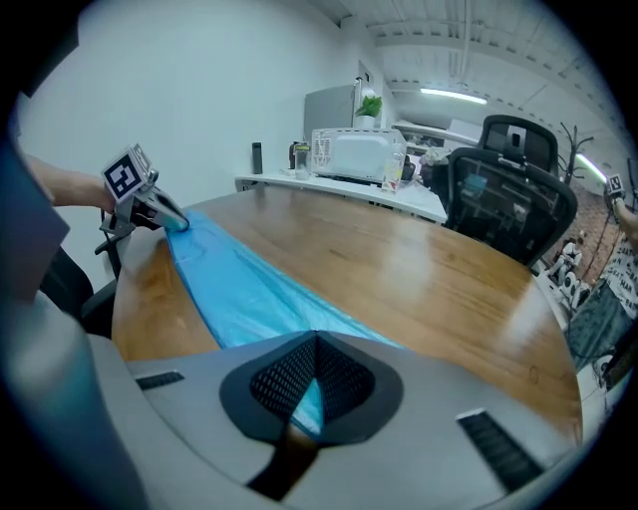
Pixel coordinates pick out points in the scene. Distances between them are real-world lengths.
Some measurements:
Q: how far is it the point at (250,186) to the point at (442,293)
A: 46.9 inches
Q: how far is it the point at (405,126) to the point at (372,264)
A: 147.5 inches
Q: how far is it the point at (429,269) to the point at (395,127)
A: 150.8 inches
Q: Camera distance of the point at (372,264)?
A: 7.7 inches
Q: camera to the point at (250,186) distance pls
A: 39.3 inches
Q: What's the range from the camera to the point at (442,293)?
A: 5.9 inches
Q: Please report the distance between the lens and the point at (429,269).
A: 7.4 inches
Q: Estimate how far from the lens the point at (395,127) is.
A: 96.4 inches
